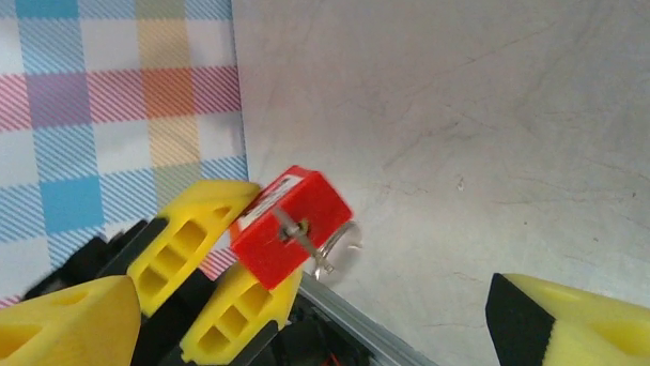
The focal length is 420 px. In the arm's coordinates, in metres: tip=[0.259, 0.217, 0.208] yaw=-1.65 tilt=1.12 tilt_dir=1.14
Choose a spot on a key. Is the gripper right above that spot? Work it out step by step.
Key: pixel (311, 240)
Where the gripper would land: right of the picture
Error right in the picture ≈ -0.037 m
Error up in the picture ≈ -0.003 m
Picture right, in the arm's axes = (cos(yaw), sin(yaw)) = (cos(-1.65), sin(-1.65)) = (-0.079, -0.997)
Picture up, in the arm's axes = (-sin(yaw), cos(yaw)) = (0.997, -0.079)
Move = error right × picture right + error up × picture up = -0.037 × (-0.079, -0.997) + (-0.003) × (0.997, -0.079) = (0.000, 0.037) m
Goal = tip + move = (0.259, 0.217) + (0.000, 0.037) = (0.259, 0.254) m
Length of the move = √(0.000² + 0.037²) = 0.037 m
Lined up (within 0.02 m)? 0.037 ≥ 0.02, so no
